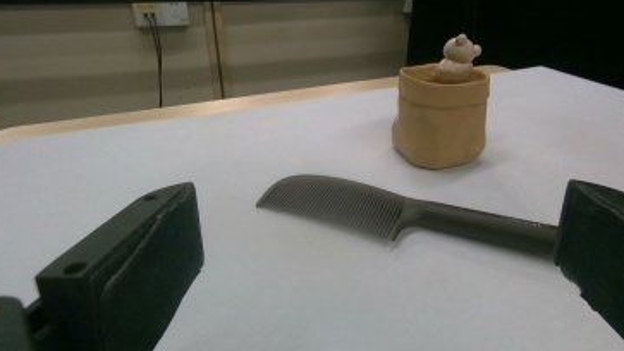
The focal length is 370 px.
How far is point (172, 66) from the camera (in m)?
1.37
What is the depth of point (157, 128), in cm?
38.0
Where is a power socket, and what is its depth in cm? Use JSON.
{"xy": [169, 12], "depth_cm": 126.7}
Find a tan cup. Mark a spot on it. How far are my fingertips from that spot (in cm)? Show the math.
Where the fingertips would meet: at (372, 197), depth ≈ 11.4 cm
Tan cup: at (437, 131), depth ≈ 31.1 cm
Forward = object depth − fingertip depth = 31.1 − 11.4 = 19.7 cm
Right of the fingertips ≈ 7.1 cm
Down from the fingertips ≈ -4.1 cm
Total distance = √(forward² + right² + down²) = √(19.7² + 7.1² + (-4.1)²) = 21.3 cm
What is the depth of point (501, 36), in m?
1.22
